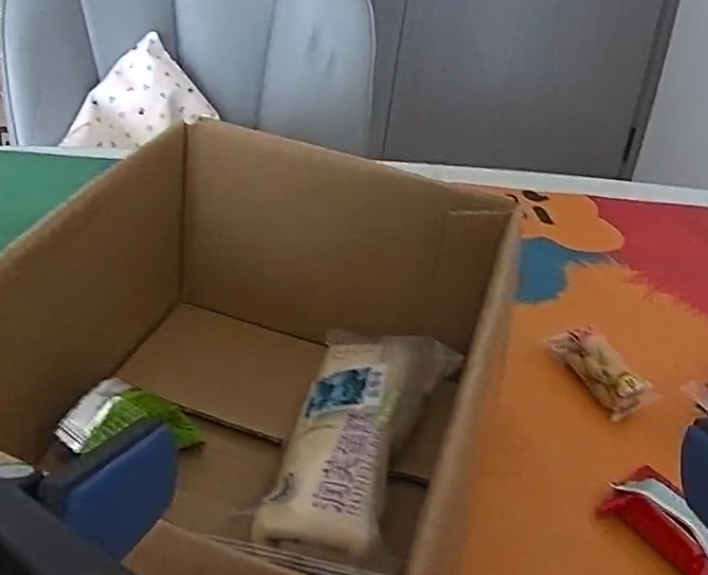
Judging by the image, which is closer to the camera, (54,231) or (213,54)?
(54,231)

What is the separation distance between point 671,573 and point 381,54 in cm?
176.3

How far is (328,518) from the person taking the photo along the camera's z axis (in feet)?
0.77

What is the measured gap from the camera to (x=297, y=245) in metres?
0.34

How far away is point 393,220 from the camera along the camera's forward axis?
1.065 ft

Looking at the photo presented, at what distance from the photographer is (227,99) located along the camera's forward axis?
0.93 metres

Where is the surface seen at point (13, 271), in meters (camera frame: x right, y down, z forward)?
(-0.109, -0.004, 0.235)

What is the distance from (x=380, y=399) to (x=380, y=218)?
0.268 ft

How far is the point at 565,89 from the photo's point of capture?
6.421 ft

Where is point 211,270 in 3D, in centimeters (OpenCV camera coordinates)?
(-6.6, -0.7, 36.3)

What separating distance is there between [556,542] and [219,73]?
2.509 feet

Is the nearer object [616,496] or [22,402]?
[22,402]

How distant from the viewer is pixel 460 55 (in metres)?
1.90

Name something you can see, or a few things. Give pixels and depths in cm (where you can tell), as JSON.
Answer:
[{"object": "open cardboard box", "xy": [20, 336], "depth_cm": 24.7}, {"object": "long cream packet", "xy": [348, 431], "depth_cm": 26.7}, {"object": "small green packet", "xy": [126, 415]}, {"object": "red packet", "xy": [660, 510], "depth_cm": 28.1}, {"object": "grey chair", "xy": [179, 7], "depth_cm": 87.8}]

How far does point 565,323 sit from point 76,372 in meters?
0.25

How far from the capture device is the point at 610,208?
0.55 meters

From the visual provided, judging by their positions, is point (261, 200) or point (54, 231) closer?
point (54, 231)

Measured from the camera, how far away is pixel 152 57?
0.82 meters
